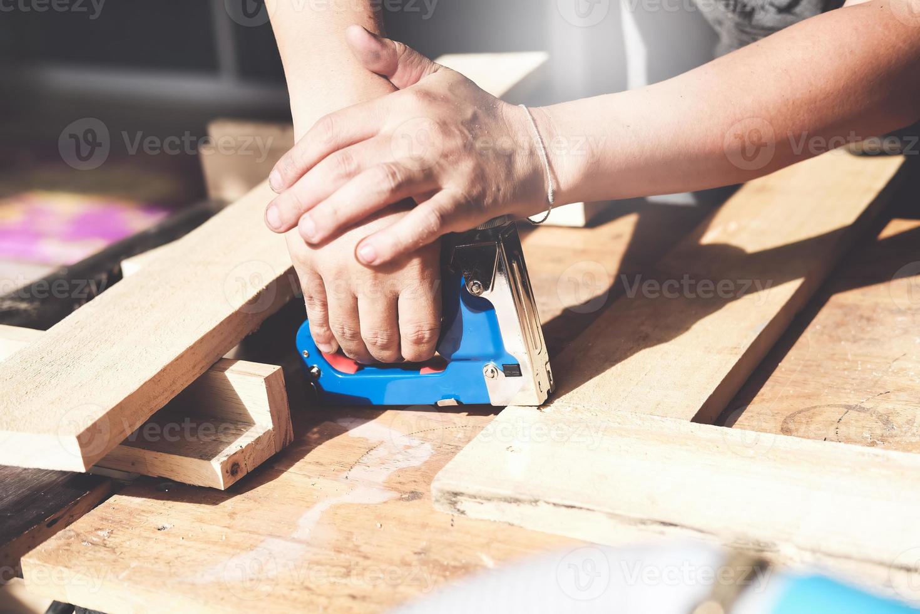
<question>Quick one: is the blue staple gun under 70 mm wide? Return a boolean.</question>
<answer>False</answer>
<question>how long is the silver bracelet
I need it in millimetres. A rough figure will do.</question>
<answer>65 mm</answer>
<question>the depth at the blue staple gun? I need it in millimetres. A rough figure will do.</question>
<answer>689 mm</answer>
